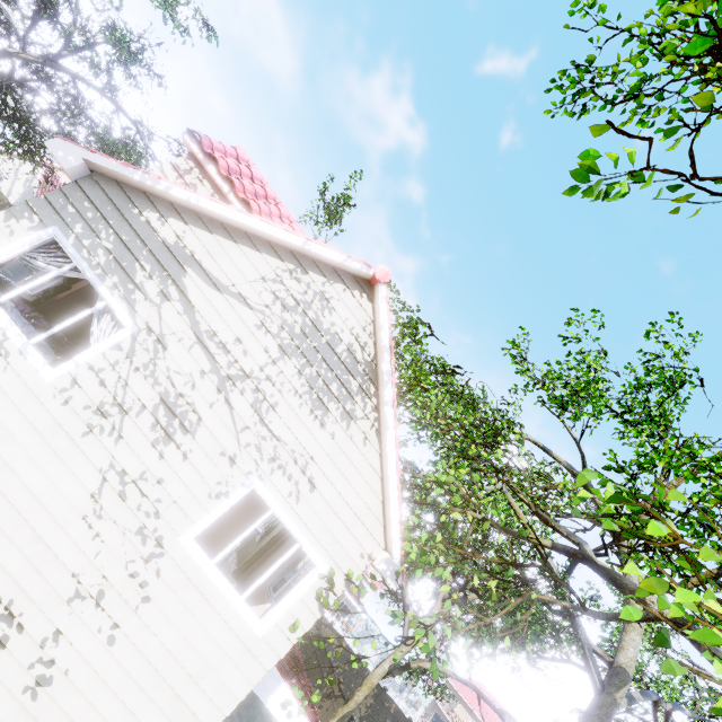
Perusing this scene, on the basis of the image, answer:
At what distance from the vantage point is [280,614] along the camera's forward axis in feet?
19.0

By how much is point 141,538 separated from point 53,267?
435cm

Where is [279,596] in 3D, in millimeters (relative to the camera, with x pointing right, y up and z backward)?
(-2843, -8175, -12547)

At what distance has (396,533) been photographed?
20.7ft

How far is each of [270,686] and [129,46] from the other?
2757 cm

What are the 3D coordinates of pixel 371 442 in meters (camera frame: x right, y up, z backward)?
(0.20, -1.51, -6.68)

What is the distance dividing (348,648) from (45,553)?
2635cm

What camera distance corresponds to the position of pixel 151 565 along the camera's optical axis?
5.34 metres

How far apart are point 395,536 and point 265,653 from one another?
266cm

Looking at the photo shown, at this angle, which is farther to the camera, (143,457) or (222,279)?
(222,279)

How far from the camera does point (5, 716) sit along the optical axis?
4.60 metres

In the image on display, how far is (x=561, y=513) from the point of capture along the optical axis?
1780 cm

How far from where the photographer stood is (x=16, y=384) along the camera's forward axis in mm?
5141

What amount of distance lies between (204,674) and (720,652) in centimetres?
725

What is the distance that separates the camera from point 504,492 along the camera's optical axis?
1559 cm

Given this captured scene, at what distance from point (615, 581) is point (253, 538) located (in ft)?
31.2

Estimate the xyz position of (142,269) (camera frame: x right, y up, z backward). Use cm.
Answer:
(-356, 150, -589)

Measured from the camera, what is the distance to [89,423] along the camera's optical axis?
534cm

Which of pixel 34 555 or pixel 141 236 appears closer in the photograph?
pixel 34 555

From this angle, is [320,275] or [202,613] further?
[320,275]

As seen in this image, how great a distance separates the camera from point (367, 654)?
51.2 meters
